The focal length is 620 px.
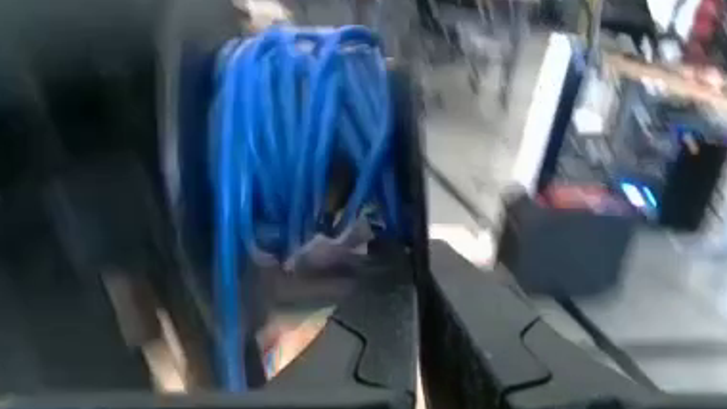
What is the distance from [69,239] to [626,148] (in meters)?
3.61

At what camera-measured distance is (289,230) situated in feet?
0.38

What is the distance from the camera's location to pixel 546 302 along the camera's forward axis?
2.34m

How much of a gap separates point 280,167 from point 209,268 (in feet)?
0.08

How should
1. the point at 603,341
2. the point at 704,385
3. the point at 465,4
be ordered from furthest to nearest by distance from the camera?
the point at 465,4 > the point at 603,341 > the point at 704,385

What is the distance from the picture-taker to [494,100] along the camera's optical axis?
505.3 cm

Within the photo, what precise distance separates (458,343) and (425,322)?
0.046 feet

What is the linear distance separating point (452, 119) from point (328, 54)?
452.2 centimetres

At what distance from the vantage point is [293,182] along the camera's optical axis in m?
0.11

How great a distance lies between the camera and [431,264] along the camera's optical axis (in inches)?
3.64

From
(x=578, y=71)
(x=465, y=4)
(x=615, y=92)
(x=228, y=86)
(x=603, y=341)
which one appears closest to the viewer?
(x=228, y=86)

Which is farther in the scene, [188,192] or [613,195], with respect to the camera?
[613,195]

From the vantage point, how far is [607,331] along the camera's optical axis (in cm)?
220.6

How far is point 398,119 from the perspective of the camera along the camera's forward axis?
109 mm

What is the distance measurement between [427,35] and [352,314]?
510.8 centimetres

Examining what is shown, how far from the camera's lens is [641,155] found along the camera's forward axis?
10.969 ft

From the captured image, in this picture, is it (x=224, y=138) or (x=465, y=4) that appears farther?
(x=465, y=4)

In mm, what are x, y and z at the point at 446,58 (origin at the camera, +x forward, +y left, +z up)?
(5050, -688, 1221)

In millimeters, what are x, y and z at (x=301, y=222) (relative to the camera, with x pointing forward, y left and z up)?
(116, 12, -3)

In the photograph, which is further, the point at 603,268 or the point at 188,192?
the point at 603,268

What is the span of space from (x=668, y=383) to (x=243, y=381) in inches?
83.85

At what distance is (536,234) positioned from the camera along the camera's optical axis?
7.260 ft

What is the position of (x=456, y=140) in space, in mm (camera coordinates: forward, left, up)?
(4072, -612, 431)
